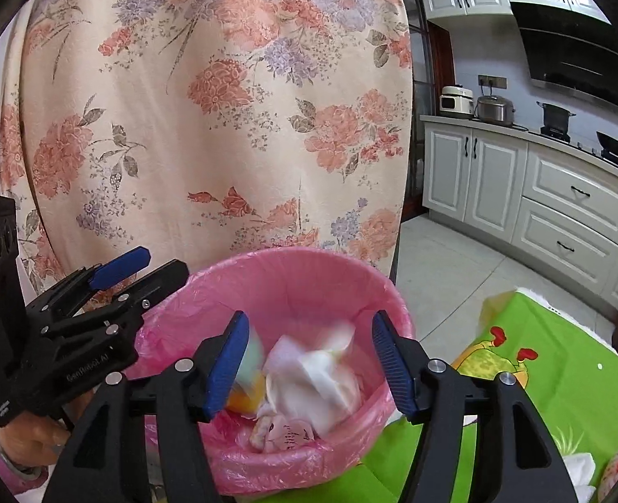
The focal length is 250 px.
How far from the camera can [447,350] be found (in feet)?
2.820

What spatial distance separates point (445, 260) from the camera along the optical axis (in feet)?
4.457

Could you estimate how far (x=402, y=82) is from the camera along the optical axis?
0.375m

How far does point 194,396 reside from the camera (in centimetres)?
6.4

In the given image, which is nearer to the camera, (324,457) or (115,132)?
(324,457)

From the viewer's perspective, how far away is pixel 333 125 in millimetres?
359

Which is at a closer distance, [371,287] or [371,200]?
[371,287]

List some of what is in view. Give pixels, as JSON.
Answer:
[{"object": "bright green cartoon-print cloth", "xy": [555, 377]}, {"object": "crumpled white tissue wad", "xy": [313, 381]}]

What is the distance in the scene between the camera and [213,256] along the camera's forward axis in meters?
0.358

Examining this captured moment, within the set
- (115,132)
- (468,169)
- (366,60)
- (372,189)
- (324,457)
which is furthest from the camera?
(468,169)

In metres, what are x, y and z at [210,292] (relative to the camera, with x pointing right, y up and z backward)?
(-0.115, -0.048, -0.275)

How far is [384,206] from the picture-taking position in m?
0.478

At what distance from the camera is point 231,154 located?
28.5cm

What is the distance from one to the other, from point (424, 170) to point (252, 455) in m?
1.899

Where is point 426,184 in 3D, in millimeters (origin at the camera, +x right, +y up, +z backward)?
(862, 495, -1670)

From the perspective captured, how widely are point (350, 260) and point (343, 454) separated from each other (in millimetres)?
187

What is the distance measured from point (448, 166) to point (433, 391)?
1746 millimetres

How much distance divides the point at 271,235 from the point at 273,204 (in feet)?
0.143
